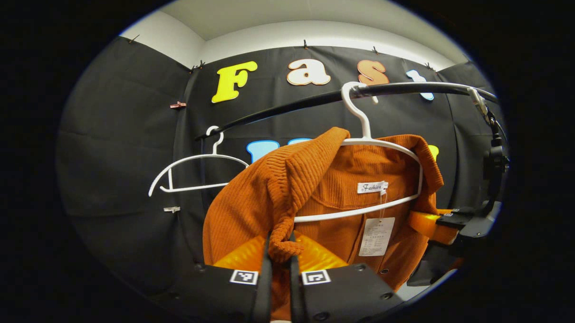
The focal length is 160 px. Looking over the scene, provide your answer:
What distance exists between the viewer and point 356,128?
652 millimetres

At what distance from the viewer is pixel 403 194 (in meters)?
0.19

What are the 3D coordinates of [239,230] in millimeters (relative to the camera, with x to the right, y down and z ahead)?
(-43, 71, 120)

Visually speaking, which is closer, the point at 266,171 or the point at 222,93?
the point at 266,171

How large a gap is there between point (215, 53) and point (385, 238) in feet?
5.11

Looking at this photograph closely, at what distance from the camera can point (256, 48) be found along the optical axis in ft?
2.63

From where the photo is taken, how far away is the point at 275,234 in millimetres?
102

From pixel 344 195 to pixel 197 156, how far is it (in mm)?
354

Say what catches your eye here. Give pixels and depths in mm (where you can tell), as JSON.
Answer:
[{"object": "black rail", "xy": [300, 104], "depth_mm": 224}, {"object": "orange ribbed jacket", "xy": [244, 212], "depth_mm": 123}, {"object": "empty white hanger", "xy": [196, 171]}]

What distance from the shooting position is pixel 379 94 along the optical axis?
6.11 inches

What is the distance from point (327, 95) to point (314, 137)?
0.50m

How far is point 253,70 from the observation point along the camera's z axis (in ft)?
2.47

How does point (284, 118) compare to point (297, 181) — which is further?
point (284, 118)

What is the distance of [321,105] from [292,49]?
21.31 inches

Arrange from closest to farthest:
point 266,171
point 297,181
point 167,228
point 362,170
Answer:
point 297,181 < point 266,171 < point 362,170 < point 167,228

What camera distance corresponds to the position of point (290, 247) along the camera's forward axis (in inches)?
3.44

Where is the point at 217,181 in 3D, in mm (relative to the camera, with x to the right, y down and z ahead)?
(-374, 124, 751)

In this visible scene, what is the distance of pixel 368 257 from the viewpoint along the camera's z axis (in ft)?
0.61
